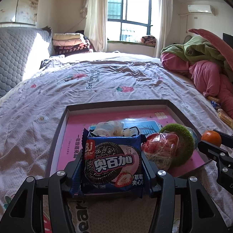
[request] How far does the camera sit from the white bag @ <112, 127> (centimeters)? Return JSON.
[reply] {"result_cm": 18.4}
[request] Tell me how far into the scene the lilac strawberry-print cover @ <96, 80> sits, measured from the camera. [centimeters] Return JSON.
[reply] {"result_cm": 47.7}
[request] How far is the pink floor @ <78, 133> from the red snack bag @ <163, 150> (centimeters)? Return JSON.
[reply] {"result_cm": 18.1}
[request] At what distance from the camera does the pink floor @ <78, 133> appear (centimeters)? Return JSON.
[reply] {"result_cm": 23.8}
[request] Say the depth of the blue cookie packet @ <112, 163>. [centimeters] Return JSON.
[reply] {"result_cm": 9.0}
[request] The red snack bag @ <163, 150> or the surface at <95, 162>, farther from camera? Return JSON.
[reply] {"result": "red snack bag @ <163, 150>"}
